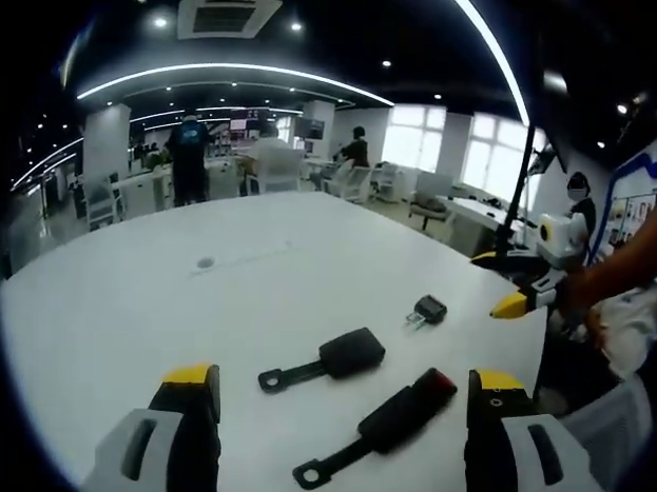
nearest to cam (pixel column 257, row 223|pixel column 432, row 102):
pixel column 257, row 223
nearest to cam (pixel column 335, row 142|pixel column 230, row 387):
pixel column 230, row 387
nearest to cam (pixel column 240, row 347|pixel column 461, row 429):
pixel column 461, row 429
estimated depth of pixel column 507, row 361:
246 mm
pixel column 257, row 223 ↔ pixel column 335, row 142 distance:
6598 mm
